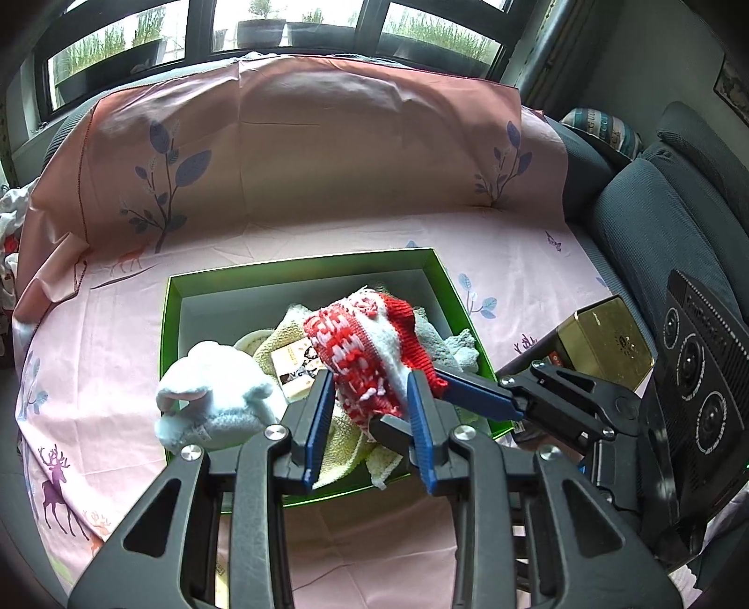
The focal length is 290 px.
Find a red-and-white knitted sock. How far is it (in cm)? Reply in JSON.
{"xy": [370, 352], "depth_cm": 12.1}
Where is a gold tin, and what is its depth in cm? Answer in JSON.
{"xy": [609, 342], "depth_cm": 19.0}
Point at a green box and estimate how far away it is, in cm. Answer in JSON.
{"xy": [170, 300], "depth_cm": 20.9}
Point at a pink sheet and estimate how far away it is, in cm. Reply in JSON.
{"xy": [328, 178], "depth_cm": 39.9}
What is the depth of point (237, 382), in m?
0.158
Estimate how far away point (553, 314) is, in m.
0.401
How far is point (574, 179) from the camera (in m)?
0.582
